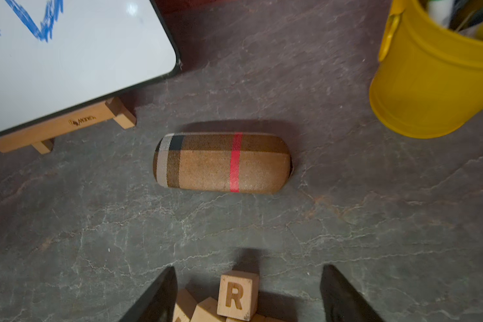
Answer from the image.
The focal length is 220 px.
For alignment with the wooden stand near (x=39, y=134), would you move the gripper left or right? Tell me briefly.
Left.
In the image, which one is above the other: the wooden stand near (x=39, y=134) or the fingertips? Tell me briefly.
In the image, the wooden stand near (x=39, y=134) is above the fingertips.
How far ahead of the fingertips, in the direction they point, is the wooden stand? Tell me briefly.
Something like 21.1 centimetres.
